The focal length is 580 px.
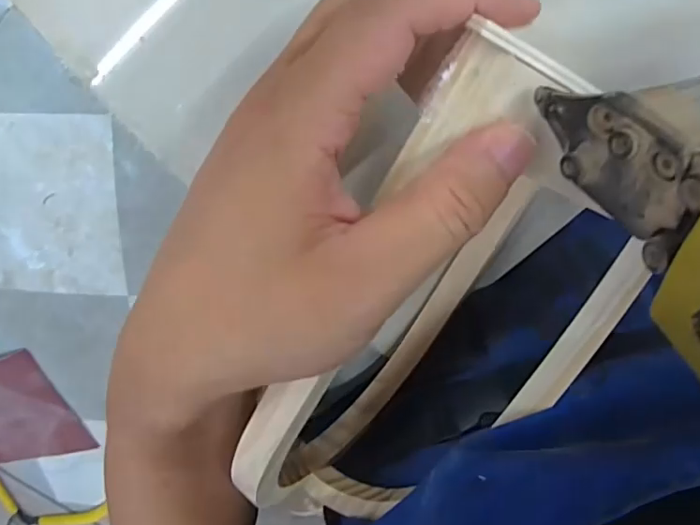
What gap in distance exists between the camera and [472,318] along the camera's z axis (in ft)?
1.103

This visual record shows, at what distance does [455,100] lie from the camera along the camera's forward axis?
159 millimetres

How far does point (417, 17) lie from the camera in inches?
5.69

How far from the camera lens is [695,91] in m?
0.140

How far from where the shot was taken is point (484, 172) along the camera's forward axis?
15.2cm
